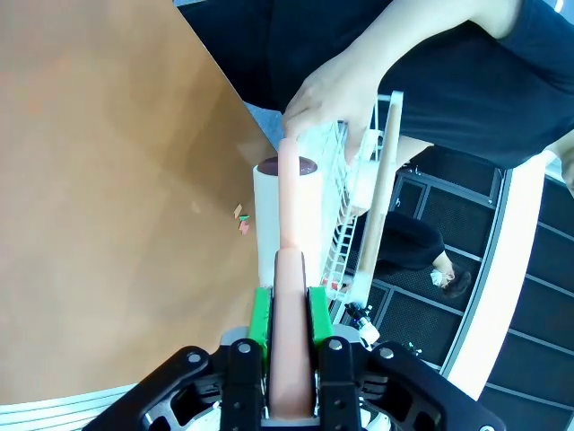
what depth is pixel (x=487, y=344) at
Answer: about 3.69 meters
Along the viewing direction, how far away is pixel (x=500, y=251)?
Answer: about 3.83 meters
Where along the depth axis is pixel (x=147, y=106), counting from the camera?
Answer: about 0.39 meters
Which lies at a shorter distance from the camera: pixel (x=247, y=417) or pixel (x=542, y=294)?
Answer: pixel (x=247, y=417)
What's the camera's distance to pixel (x=489, y=378)?
Answer: about 3.85 meters
What depth does the camera see pixel (x=164, y=378) at?
Answer: about 0.09 meters
What distance is there between pixel (x=500, y=251) and pixel (x=164, y=378)?
Answer: about 4.83 meters
If I drew a straight line from pixel (x=487, y=344) to pixel (x=542, y=294), how long would it be?
Answer: about 1.23 meters
